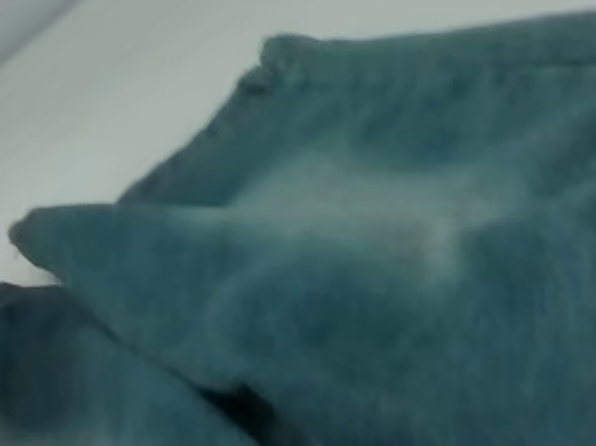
closer to camera: the shorts seen at [529, 290] or the spot at [348, 191]?
The shorts seen at [529, 290]
How far away does the spot at [464, 299] sit from the point where this was shot?
0.394 m
What's the distance to the spot at [494, 137] from the camera position?
0.489 m
How far off is the spot at [149, 317] from whoever took this picture?
0.484 m
Give me the range from the camera to the spot at [308, 70].
0.615 m
Tell me the distance between the camera and the spot at [527, 312].
0.375 m
is the camera less than 0.3 m away from the spot at [222, 332]
Answer yes or no.
No
